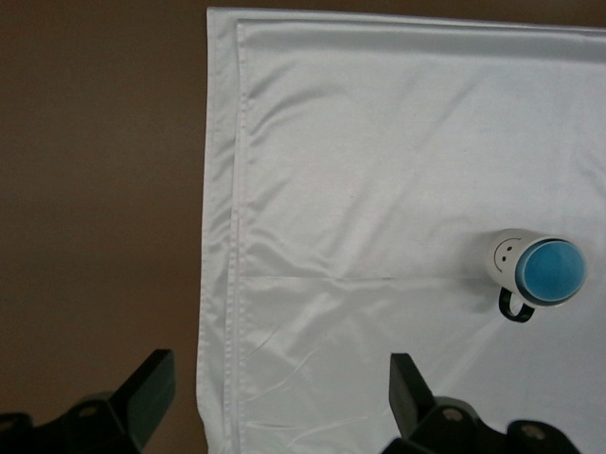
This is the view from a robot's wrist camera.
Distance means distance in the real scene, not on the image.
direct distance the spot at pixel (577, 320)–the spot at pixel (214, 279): 0.55 m
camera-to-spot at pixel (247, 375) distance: 0.57 m
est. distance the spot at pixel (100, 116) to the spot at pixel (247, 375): 0.44 m
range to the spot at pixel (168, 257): 0.55 m
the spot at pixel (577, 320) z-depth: 0.54 m
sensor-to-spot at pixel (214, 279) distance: 0.55 m
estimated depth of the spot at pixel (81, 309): 0.57 m
